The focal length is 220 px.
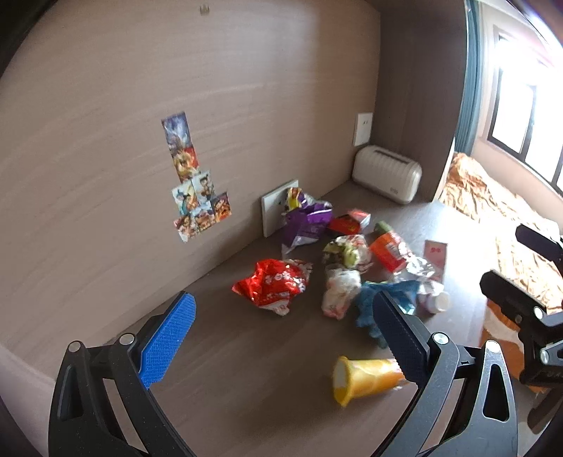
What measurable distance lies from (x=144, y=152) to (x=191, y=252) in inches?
6.26

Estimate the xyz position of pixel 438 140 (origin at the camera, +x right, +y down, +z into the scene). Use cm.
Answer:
(38.6, -23.6, 39.2)

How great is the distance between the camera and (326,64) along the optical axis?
0.913ft

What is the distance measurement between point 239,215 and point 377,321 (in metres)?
0.27

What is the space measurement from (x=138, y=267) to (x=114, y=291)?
0.05 metres

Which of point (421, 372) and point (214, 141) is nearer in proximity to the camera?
point (421, 372)

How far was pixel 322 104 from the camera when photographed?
1.081 feet

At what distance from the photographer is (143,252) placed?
229 millimetres

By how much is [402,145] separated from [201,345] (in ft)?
2.03

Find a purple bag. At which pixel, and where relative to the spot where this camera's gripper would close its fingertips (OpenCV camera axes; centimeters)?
[306, 225], offset (3.9, -5.0, 20.4)

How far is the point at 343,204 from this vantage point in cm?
46.9

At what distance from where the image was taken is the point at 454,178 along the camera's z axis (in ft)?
3.82

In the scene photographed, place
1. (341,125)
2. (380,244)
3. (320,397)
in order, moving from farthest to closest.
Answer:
(341,125)
(380,244)
(320,397)

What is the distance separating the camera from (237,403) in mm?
193

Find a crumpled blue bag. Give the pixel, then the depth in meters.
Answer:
(366,306), 0.242 meters

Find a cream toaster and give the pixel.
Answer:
(387, 173)

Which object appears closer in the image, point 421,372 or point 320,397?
point 421,372

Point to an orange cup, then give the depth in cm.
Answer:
(366, 378), 17.3 cm

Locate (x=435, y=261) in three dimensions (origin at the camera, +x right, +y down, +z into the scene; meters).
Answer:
(0.277, 0.046, 0.317)

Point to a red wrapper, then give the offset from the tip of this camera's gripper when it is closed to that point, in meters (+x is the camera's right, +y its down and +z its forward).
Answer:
(274, 284), offset (-0.008, 0.026, 0.130)

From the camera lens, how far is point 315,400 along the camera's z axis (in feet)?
0.64

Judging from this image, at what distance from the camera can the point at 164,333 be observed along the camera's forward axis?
73 millimetres
